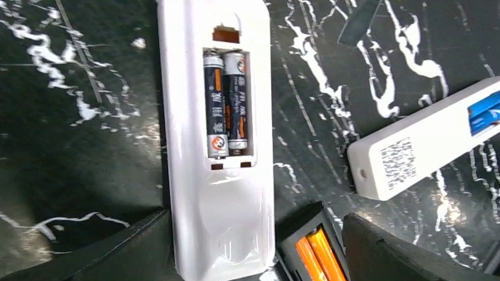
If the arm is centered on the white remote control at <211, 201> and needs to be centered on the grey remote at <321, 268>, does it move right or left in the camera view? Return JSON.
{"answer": "right"}
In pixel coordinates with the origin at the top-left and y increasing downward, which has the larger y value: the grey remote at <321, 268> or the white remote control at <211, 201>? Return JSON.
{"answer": "the grey remote"}
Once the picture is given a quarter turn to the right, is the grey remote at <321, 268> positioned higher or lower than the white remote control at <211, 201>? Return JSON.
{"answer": "lower"}
